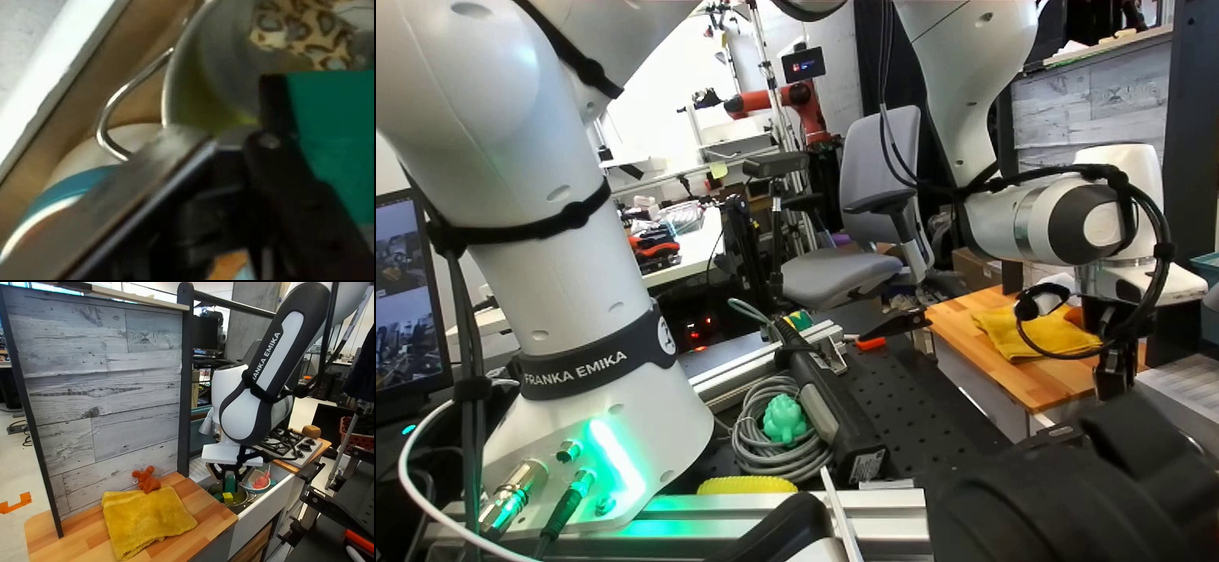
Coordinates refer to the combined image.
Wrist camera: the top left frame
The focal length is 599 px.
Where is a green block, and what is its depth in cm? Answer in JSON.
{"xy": [354, 141], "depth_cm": 13.3}
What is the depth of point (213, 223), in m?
0.117
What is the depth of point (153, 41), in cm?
27.5
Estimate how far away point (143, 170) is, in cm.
11.5
